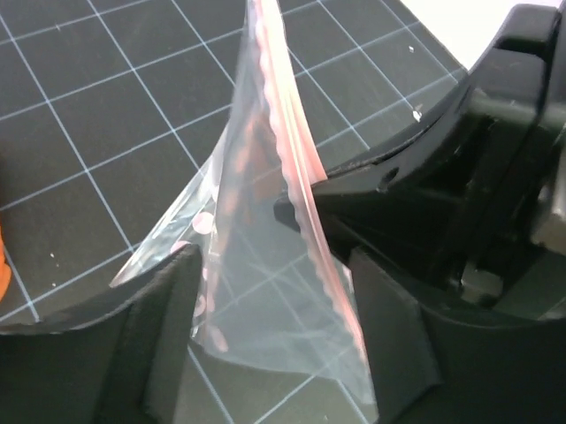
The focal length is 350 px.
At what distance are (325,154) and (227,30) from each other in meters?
0.238

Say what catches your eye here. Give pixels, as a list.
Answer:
- bag (257, 266)

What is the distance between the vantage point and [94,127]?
41.2 cm

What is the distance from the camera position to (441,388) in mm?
71

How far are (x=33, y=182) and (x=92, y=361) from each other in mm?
400

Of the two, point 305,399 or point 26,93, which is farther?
point 26,93

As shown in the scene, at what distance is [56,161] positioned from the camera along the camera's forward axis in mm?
390

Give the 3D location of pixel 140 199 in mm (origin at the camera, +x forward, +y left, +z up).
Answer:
(390, 162, 17)

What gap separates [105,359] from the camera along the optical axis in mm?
69

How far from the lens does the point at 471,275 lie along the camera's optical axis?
0.099 metres

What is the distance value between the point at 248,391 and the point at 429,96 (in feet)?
1.535

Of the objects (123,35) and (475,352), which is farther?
(123,35)

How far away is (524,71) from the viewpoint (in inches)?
2.91

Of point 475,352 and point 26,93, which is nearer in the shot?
point 475,352

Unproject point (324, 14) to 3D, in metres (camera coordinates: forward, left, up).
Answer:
(0.544, -0.064, 0.315)

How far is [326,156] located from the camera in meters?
0.450

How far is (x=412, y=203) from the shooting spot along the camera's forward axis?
106 millimetres

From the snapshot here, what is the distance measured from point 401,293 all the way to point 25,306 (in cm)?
37.7
